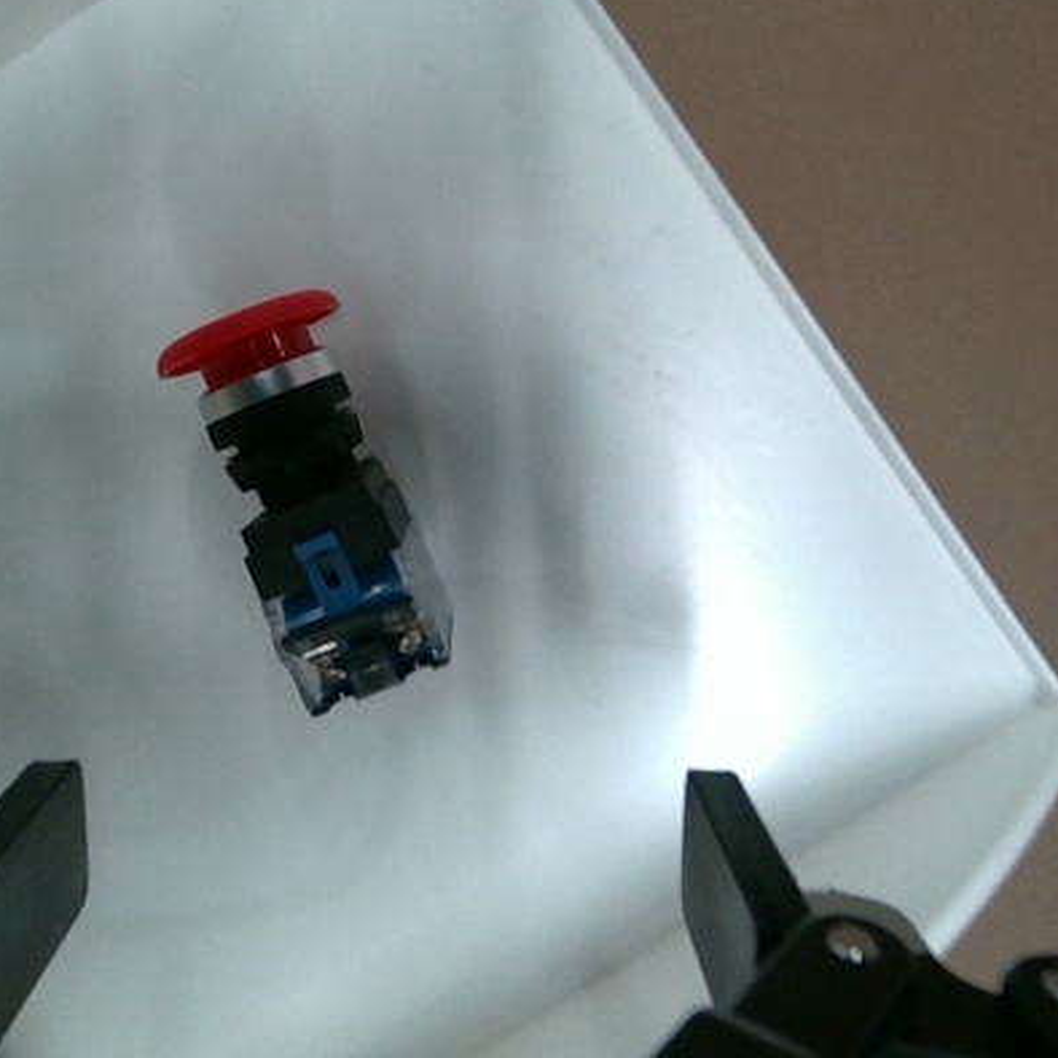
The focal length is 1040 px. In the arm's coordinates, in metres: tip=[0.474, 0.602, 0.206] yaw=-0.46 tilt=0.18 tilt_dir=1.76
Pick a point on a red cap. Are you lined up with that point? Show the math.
Red cap: at (261, 334)
Going straight down, the gripper lands at: (447, 693)
Gap right in the image ≈ -0.031 m
Gap up in the image ≈ 0.077 m
Image right, in the arm's axes = (cos(yaw), sin(yaw)) = (cos(-0.46), sin(-0.46)) = (0.896, -0.444)
Image up, in the arm's axes = (-sin(yaw), cos(yaw)) = (0.444, 0.896)
Move = gap right × image right + gap up × image up = -0.031 × (0.896, -0.444) + 0.077 × (0.444, 0.896) = (0.006, 0.083) m
New position = tip + move = (0.474, 0.602) + (0.006, 0.083) = (0.480, 0.685) m
Distance to move = √(0.006² + 0.083²) = 0.083 m
Lined up (within 0.02 m)? 0.083 ≥ 0.02, so no
